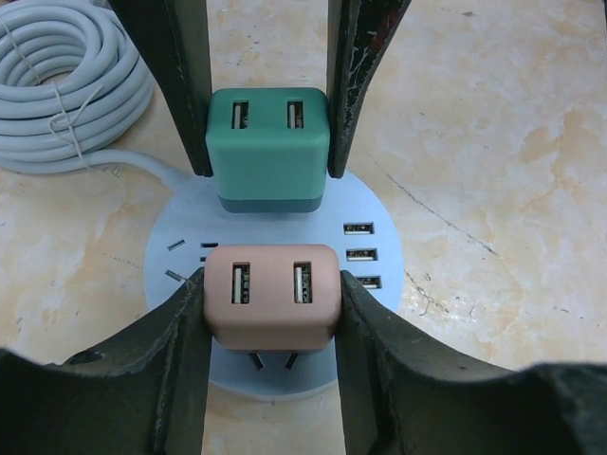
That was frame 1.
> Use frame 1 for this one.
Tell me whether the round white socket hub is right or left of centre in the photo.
left
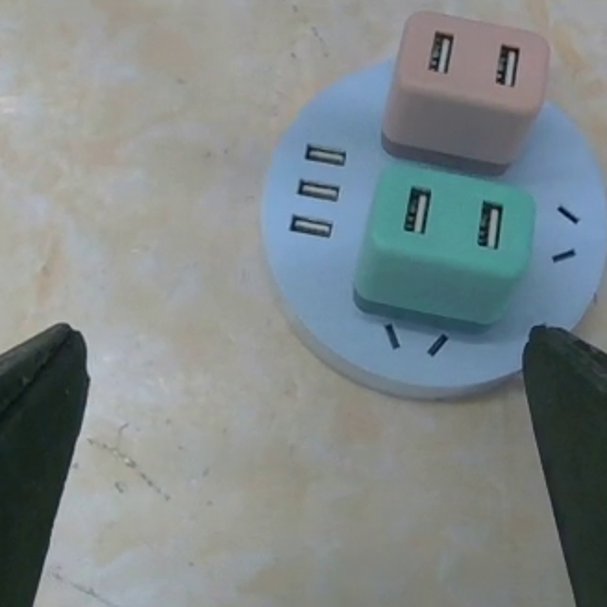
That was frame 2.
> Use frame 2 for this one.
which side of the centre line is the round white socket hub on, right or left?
right
